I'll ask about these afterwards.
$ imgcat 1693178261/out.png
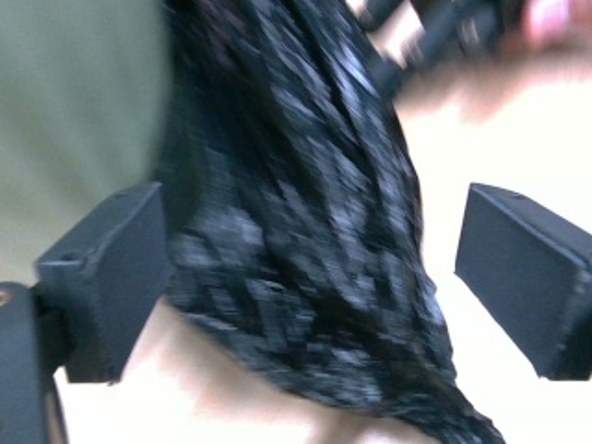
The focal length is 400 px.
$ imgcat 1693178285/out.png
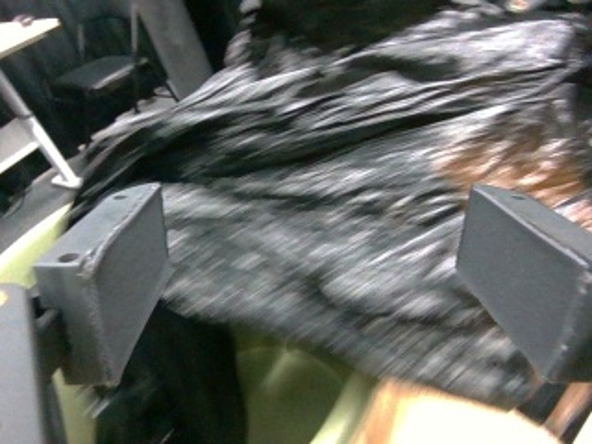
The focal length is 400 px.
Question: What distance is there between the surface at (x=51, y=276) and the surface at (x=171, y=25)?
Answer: 1.463 meters

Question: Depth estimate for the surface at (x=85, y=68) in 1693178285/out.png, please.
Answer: 1.897 meters

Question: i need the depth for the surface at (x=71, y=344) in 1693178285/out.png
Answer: 0.072 meters

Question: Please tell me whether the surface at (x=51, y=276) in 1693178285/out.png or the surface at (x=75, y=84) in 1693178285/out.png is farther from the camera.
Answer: the surface at (x=75, y=84) in 1693178285/out.png

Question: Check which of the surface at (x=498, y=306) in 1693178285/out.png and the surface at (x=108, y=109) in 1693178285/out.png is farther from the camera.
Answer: the surface at (x=108, y=109) in 1693178285/out.png

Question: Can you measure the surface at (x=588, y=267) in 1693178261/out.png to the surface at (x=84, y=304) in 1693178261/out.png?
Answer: 0.083 meters

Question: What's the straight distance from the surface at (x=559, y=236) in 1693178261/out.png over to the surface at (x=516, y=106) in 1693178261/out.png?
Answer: 0.183 meters

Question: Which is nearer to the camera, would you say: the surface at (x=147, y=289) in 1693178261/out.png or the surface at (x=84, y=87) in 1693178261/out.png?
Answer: the surface at (x=147, y=289) in 1693178261/out.png

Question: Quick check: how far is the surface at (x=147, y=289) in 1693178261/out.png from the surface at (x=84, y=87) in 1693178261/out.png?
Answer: 0.086 meters

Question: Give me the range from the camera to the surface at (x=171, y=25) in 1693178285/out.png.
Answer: 1.318 meters

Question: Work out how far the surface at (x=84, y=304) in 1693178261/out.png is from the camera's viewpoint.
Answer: 0.068 meters

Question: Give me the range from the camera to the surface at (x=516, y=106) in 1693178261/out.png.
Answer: 0.224 meters

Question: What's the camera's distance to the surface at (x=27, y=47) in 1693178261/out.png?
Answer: 0.115 meters

